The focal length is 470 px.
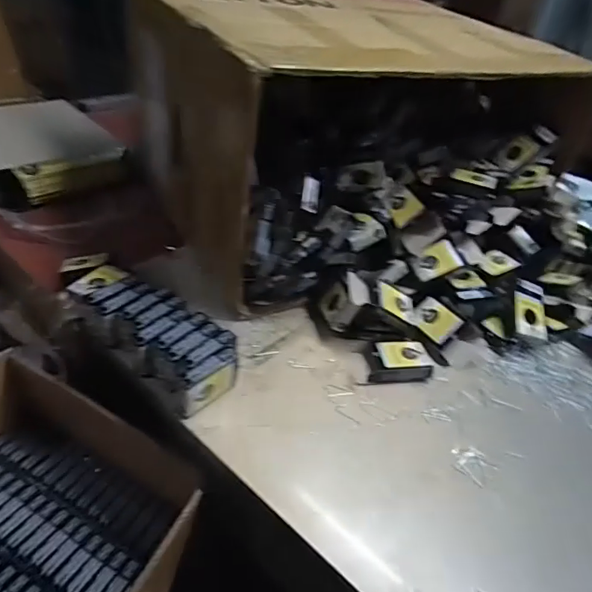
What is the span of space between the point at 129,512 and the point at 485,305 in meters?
0.55

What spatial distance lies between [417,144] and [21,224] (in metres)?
0.64

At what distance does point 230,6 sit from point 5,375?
0.55 metres

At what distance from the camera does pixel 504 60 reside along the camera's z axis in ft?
2.09

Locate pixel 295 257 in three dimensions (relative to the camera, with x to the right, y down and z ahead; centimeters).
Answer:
(0.0, -4.8, 59.6)

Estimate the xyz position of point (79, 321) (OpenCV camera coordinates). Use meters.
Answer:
(-0.266, 0.033, 0.580)

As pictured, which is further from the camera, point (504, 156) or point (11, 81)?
point (11, 81)

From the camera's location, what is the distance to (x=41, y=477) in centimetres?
59.4

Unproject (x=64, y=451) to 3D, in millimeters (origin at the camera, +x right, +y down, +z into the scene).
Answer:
(-312, 210, 625)

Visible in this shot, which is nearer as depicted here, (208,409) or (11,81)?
(208,409)

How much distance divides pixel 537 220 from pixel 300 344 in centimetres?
40.5

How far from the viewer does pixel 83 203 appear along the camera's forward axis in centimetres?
82.1

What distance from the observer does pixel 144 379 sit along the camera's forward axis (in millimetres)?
534

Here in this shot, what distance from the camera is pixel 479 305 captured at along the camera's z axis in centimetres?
66.7

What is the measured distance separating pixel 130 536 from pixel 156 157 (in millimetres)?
579

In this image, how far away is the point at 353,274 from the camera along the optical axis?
60.1 cm

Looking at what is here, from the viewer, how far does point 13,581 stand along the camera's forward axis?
504mm

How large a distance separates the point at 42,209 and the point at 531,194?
2.548 feet

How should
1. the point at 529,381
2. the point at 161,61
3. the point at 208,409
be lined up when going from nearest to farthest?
the point at 208,409, the point at 529,381, the point at 161,61

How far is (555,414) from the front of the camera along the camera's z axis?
56.3cm

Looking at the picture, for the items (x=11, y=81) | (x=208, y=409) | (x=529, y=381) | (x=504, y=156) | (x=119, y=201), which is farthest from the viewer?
(x=11, y=81)

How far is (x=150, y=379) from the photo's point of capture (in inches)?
21.10

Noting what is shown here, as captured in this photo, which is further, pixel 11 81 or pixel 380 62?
pixel 11 81
